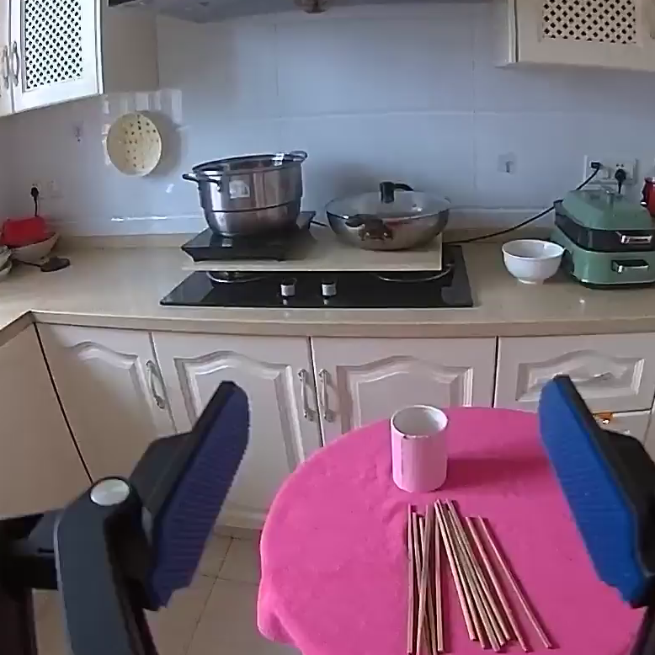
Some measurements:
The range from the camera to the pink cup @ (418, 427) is 74.4 cm.
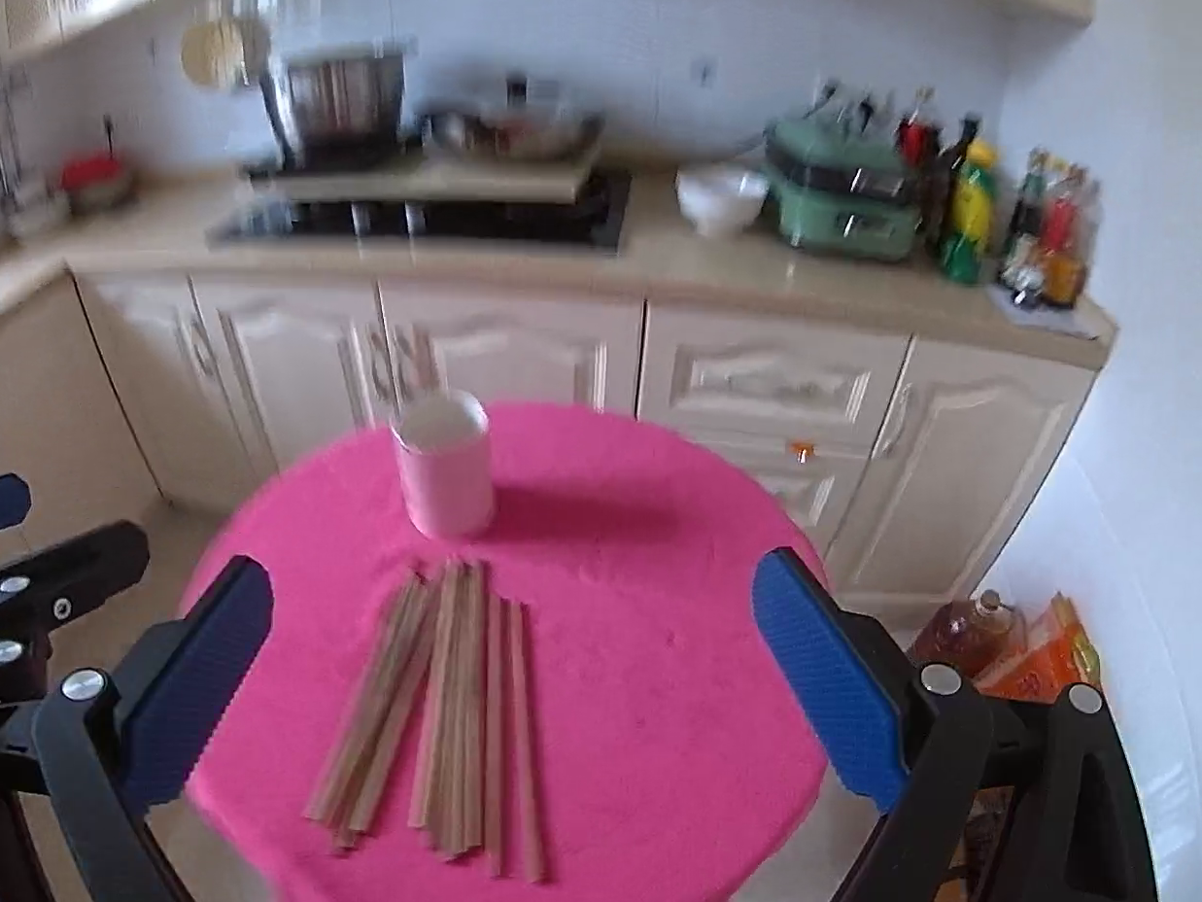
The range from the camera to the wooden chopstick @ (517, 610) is 46.7 cm.
